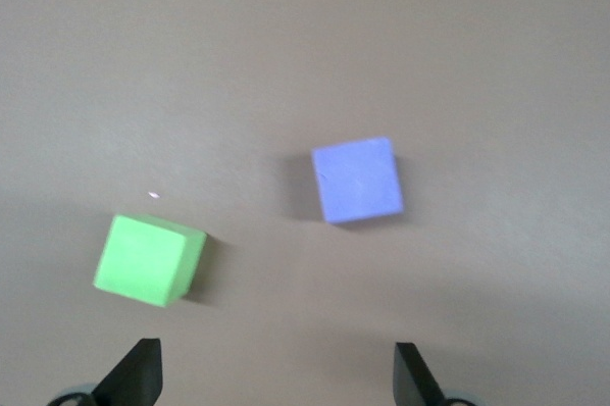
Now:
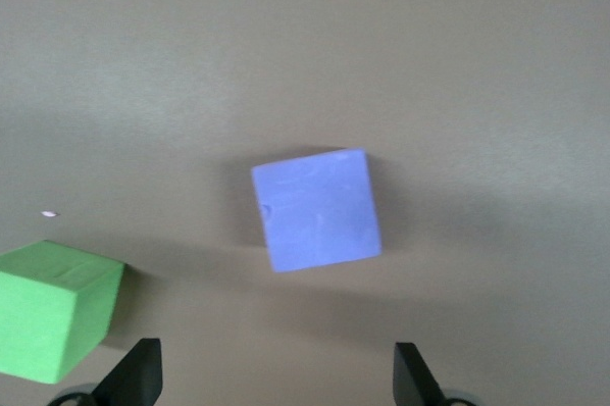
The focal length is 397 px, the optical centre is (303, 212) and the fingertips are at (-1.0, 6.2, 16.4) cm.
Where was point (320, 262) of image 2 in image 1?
[360, 215]
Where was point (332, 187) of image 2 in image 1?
[368, 163]
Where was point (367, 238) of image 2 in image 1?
[393, 198]
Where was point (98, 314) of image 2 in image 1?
[189, 268]
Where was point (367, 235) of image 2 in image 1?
[393, 196]
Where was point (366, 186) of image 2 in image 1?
[392, 163]
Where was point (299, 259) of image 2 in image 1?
[345, 212]
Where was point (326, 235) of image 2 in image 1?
[364, 195]
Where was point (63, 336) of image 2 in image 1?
[173, 271]
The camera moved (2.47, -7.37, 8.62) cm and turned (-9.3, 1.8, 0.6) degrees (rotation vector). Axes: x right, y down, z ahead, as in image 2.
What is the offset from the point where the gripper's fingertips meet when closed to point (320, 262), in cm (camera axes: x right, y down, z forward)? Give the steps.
In image 1: (360, 215)
Lens distortion: small
Without the rotation = (360, 215) rotated by (9.3, -1.8, -0.6) degrees = (348, 150)
Shift in y = 150 - 262 = -112 px
Pixels from centre = 150 - 212 = -62 px
Depth = (focal length · move down - pixels from centre · move ahead) / shift = (397 · (-7.37) - (-62) · 8.62) / (-112) = (-2925.89 - (-534.44)) / (-112) = -2391.45 / (-112) = 21.4 cm
Right of the camera = (x - centre x) · depth / focal length = (320 - 303) · 21.4 / 397 = 0.9 cm
Down from the camera = (y - centre y) · depth / focal length = (262 - 212) · 21.4 / 397 = 2.7 cm
From the fingertips = (right, down, depth) - fingertips = (0.9, 2.7, 21.4) - (-1.0, 6.2, 16.4) = (1.9, -3.5, 5.0) cm
Is that point where the fingertips would close? no
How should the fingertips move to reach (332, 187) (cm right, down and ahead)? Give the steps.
In image 1: (368, 163)
Lens distortion: small
Without the rotation = (368, 163) rotated by (9.3, -1.8, -0.6) degrees = (356, 95)
Shift in y = 95 - 187 = -92 px
Pixels from centre = 95 - 212 = -117 px
Depth = (focal length · move down - pixels from centre · move ahead) / shift = (397 · (-7.37) - (-117) · 8.62) / (-92) = (-2925.89 - (-1008.54)) / (-92) = -1917.35 / (-92) = 20.8 cm
Right of the camera = (x - centre x) · depth / focal length = (332 - 303) · 20.8 / 397 = 1.5 cm
Down from the camera = (y - centre y) · depth / focal length = (187 - 212) · 20.8 / 397 = -1.3 cm
From the fingertips = (right, down, depth) - fingertips = (1.5, -1.3, 20.8) - (-1.0, 6.2, 16.4) = (2.5, -7.5, 4.4) cm
Is that point where the fingertips would close? no
